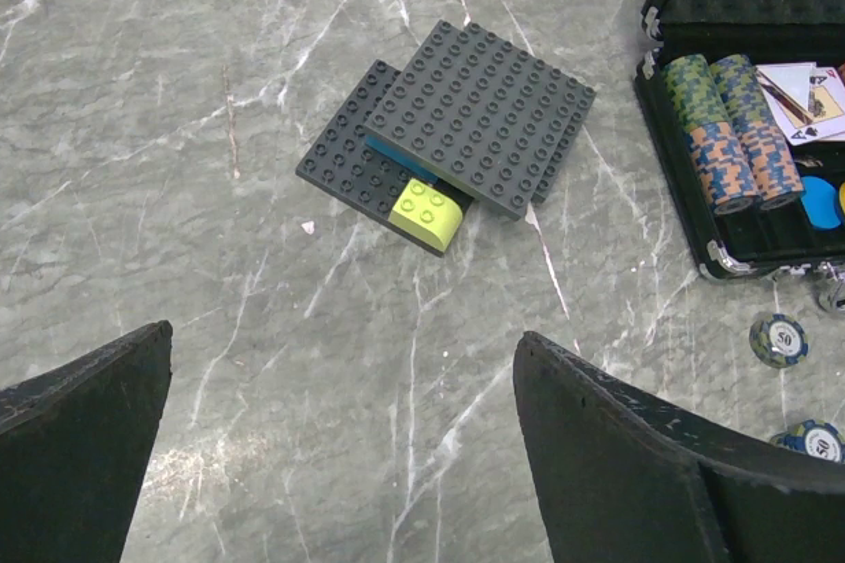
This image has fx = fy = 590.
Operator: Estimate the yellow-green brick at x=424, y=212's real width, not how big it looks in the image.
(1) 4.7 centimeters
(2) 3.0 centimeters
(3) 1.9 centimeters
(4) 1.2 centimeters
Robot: 1
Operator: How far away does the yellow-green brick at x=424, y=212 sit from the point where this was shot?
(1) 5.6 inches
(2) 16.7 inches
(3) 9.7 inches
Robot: 2
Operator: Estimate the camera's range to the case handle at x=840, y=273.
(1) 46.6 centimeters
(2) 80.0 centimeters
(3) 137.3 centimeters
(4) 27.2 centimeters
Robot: 1
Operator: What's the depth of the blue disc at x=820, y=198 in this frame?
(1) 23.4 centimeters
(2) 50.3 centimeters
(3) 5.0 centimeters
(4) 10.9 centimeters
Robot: 2
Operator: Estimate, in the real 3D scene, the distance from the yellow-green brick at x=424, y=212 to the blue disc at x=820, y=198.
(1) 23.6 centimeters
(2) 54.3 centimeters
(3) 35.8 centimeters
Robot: 3
